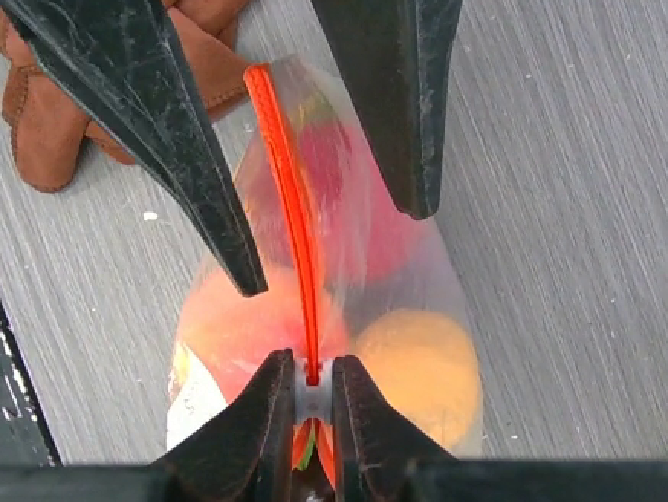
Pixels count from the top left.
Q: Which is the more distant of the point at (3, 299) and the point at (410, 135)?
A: the point at (3, 299)
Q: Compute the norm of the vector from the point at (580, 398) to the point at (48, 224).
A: approximately 36.6 cm
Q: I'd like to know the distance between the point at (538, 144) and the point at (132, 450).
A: approximately 33.2 cm
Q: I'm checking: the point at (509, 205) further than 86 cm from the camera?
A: no
